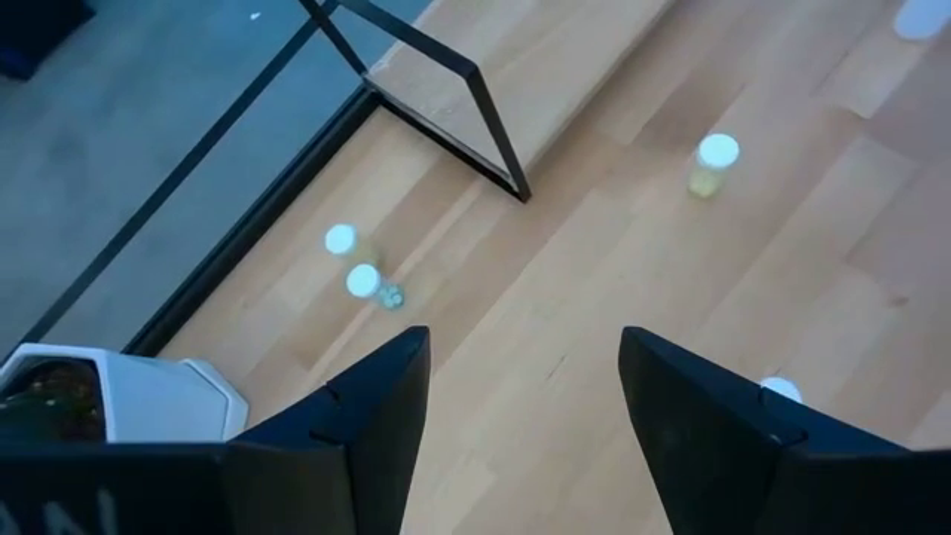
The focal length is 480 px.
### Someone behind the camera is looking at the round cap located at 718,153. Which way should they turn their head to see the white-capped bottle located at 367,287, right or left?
left

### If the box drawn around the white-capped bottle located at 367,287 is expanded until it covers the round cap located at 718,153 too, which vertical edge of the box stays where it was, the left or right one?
left

